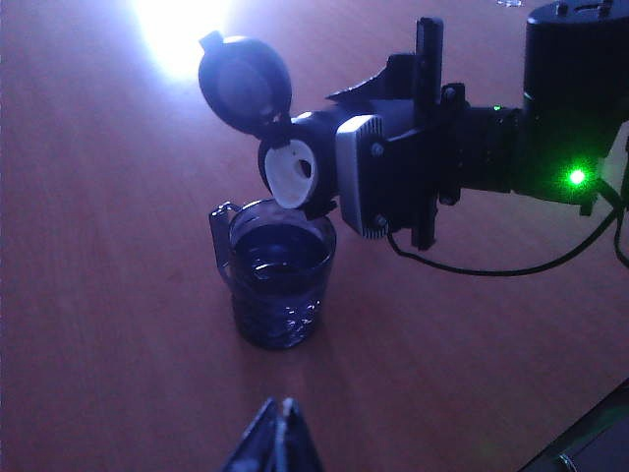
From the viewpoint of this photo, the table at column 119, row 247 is 411 mm away.
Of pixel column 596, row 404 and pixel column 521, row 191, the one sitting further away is pixel column 596, row 404.
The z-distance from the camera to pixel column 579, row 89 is 239 mm.
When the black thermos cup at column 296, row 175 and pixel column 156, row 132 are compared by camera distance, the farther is pixel column 156, row 132.
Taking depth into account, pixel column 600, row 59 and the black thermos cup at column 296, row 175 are 180 mm apart.
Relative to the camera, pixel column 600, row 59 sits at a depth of 228 mm.
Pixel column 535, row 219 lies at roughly 511 mm from the camera.
